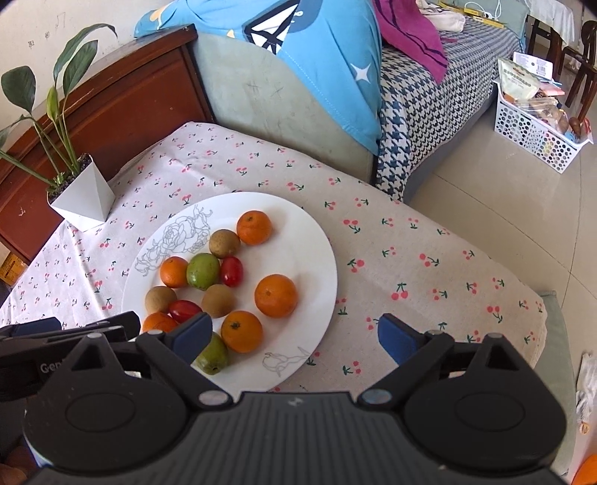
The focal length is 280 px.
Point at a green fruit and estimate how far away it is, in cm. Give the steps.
Location: (202, 270)
Endpoints: (203, 253), (203, 290)
Span in the image = 290 − 253 = 37 px
Physical span ≈ 3.1 cm
Distance = focal length × physical span / span in the image = 280 × 3.1 / 37 = 23.5 cm
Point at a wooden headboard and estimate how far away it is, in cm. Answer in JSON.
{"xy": [144, 90], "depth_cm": 34.9}
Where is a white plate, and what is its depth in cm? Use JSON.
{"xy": [297, 251], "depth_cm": 24.1}
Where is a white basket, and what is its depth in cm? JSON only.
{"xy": [519, 127], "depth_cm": 69.6}
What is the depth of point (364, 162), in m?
0.347
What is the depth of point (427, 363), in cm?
6.7
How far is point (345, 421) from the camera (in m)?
0.049
